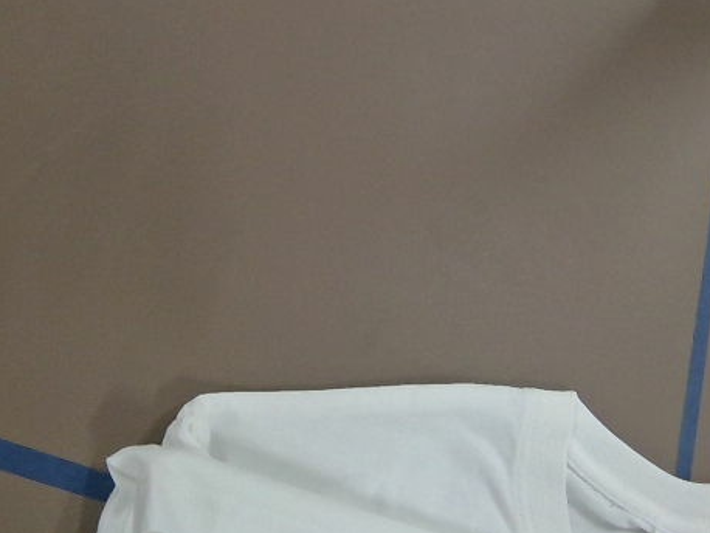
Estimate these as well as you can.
Operator: Compared with the surface at column 594, row 250, is the surface at column 51, row 344 closer to the camera?
Robot: Yes
Operator: Compared with the surface at column 239, row 220, is the surface at column 656, row 84 closer to the camera?
Robot: No
Operator: how far away is the surface at column 258, row 220 from the camera in this shot
Robot: Approximately 0.298m
Operator: What's the camera's distance to the surface at column 273, row 213?
Robot: Approximately 0.301m
Operator: What's the depth to the surface at column 10, row 13?
Robot: Approximately 0.278m
Operator: Please estimate how far the surface at column 239, row 220 lies from the surface at column 594, row 250.
Robot: Approximately 0.178m
